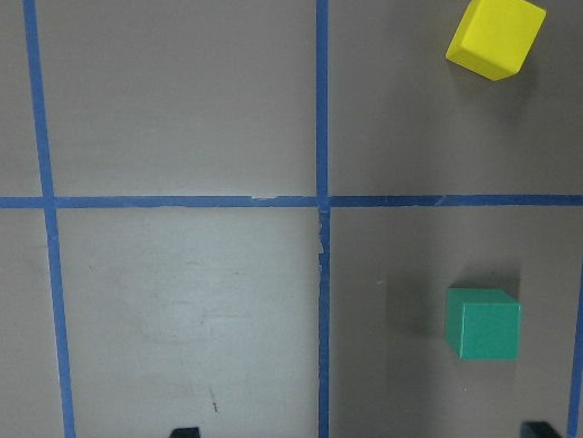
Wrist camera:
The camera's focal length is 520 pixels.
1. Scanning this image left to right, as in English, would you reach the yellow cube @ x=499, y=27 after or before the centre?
After
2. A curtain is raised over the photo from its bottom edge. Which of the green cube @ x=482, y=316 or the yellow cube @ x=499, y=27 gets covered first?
The green cube
